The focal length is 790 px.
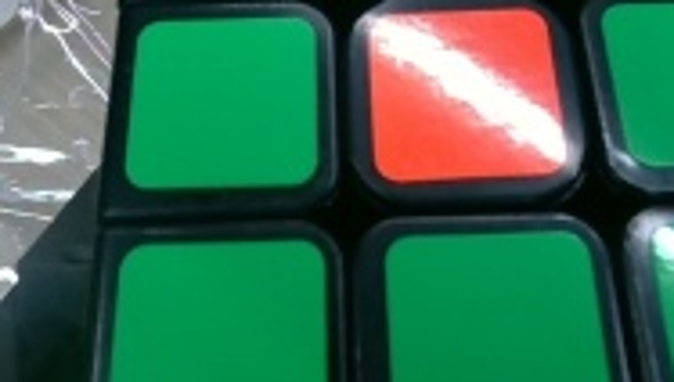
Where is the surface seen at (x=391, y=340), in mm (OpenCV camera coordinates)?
(4, 12, 63)

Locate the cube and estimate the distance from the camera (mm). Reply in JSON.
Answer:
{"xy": [477, 142], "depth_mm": 69}

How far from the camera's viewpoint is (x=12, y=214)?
0.276 m

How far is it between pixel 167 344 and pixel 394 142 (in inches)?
1.00

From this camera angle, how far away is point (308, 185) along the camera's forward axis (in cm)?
6.9

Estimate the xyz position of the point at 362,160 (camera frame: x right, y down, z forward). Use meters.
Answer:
(0.002, -0.003, 0.069)

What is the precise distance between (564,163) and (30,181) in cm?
24.8

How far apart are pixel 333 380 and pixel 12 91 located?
26.3cm

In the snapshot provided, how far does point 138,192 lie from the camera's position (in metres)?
0.069

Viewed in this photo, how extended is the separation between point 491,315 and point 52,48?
10.65 inches

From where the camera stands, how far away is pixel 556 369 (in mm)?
61

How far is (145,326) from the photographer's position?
0.211 ft

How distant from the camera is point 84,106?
11.39 inches

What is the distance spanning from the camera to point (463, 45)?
0.073 meters

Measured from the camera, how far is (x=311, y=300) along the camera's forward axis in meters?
0.065
